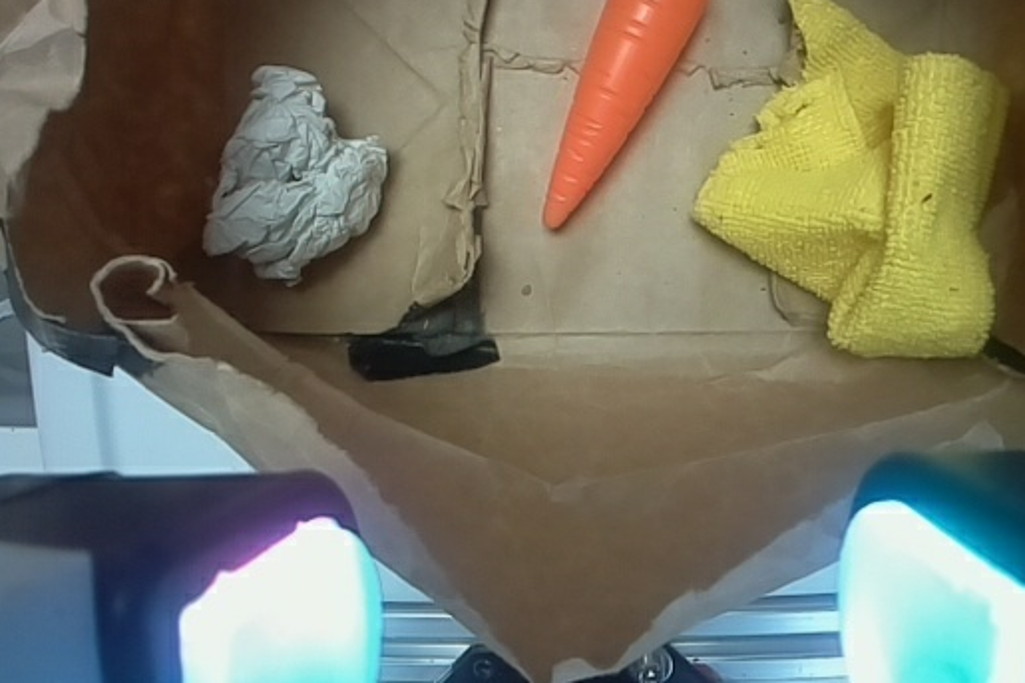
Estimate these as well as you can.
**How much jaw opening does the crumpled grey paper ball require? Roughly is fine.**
49 mm

